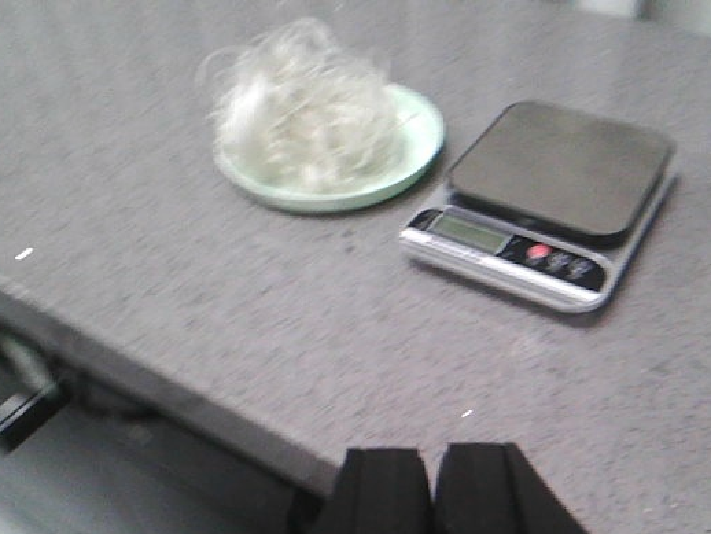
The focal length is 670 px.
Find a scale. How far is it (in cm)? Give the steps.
Position in the image: (545, 209)
Endpoints: (454, 165), (644, 234)
Apparent span = sqrt((644 - 454)^2 + (234 - 165)^2) = 202 px
Actual span ≈ 14.2 cm
Depth = focal length * actual span / apparent span = 670 * 14.2 / 202 = 47.1 cm
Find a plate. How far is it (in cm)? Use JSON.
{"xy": [423, 126], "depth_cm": 57.7}
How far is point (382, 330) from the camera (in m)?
0.430
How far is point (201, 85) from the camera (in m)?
0.665
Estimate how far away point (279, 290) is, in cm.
45.7
